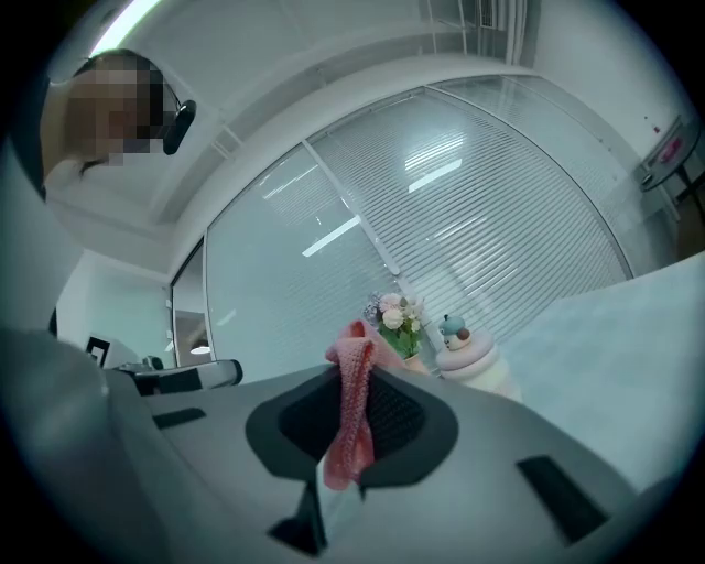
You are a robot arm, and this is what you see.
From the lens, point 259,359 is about 66.6 cm away.
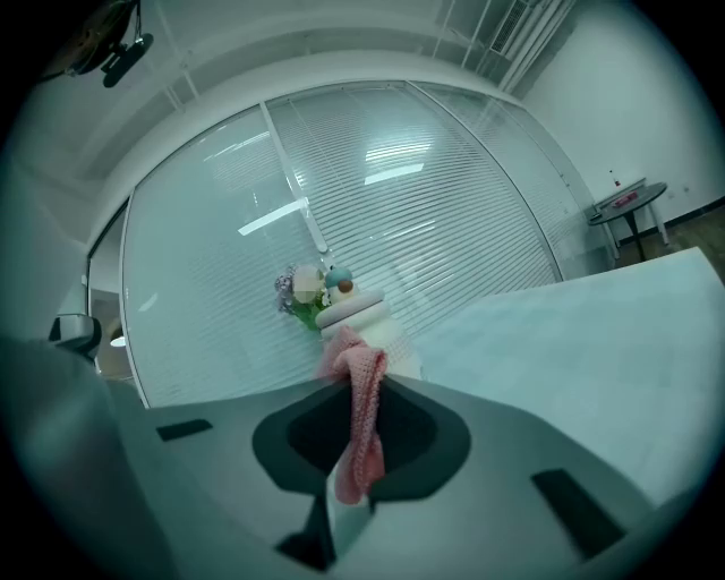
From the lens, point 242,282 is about 50.9 cm away.
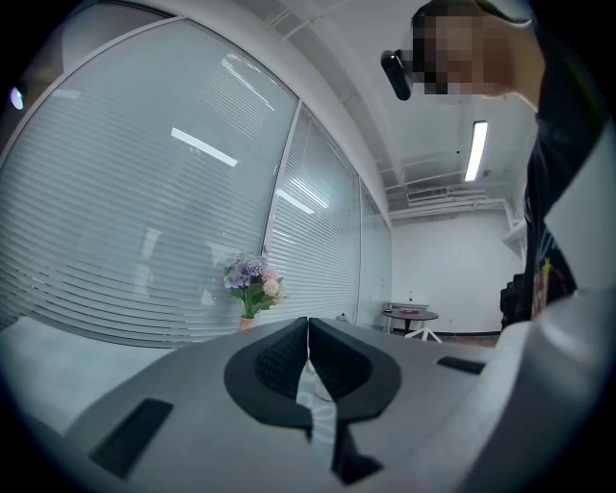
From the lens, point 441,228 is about 263.1 cm away.
